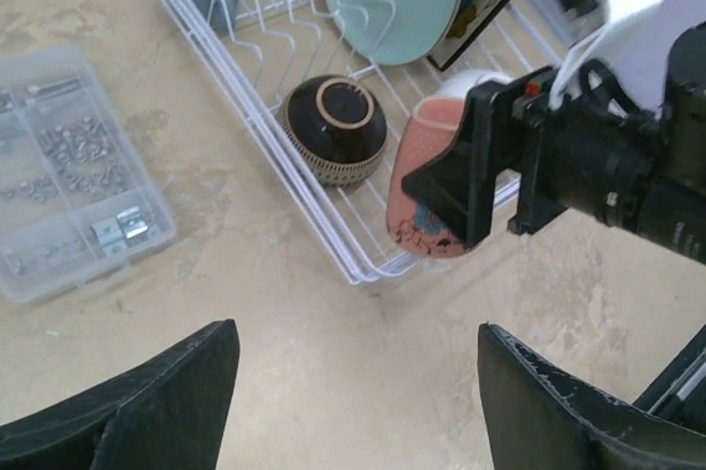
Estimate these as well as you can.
> By how much should the gripper move forward to bring its tips level with the brown bowl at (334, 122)?
approximately 31.6 cm
> I'm aiming for the brown bowl: left or right from here?
left
